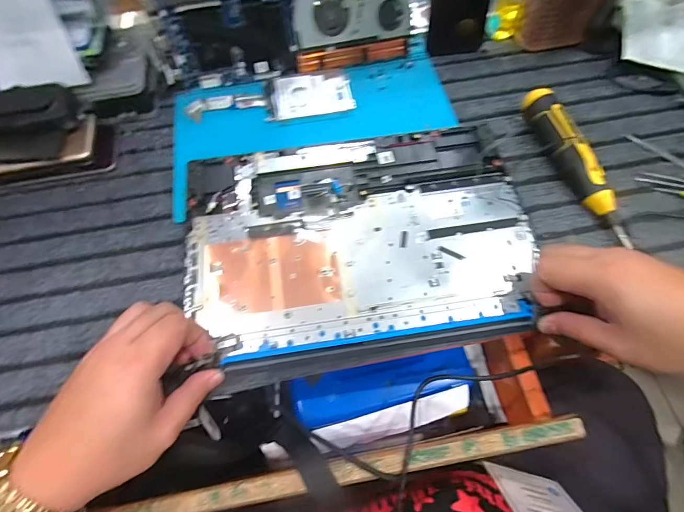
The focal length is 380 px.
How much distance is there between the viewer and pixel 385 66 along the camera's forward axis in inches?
20.30

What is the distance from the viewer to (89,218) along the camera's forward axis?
427 millimetres

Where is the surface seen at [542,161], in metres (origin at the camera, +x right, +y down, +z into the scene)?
(0.234, -0.111, 0.440)

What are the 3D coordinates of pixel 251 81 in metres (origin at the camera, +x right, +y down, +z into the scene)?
(-0.122, -0.236, 0.509)

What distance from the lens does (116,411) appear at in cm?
24.6

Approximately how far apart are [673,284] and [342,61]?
1.439ft

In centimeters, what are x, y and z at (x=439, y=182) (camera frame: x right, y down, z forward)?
(10.8, -8.2, 41.8)

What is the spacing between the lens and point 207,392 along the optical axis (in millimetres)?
316

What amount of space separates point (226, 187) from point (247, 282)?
0.117m

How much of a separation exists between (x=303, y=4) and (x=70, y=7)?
0.256 meters

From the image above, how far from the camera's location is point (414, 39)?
1.685 feet

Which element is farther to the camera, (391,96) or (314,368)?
(391,96)

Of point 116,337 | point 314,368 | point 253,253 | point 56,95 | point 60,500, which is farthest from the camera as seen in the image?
point 56,95

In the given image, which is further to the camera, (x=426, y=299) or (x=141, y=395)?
(x=426, y=299)

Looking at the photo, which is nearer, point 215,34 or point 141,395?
point 141,395

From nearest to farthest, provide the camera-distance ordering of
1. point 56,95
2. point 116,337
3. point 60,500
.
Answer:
point 60,500 < point 116,337 < point 56,95

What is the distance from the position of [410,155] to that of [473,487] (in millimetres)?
351

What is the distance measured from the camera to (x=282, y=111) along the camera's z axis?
47.7cm

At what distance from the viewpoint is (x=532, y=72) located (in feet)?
1.670

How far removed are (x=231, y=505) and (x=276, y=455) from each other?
8.4 cm

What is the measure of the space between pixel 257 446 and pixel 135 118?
0.427 metres

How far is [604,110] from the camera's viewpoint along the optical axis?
491 millimetres

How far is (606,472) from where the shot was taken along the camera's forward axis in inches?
16.98
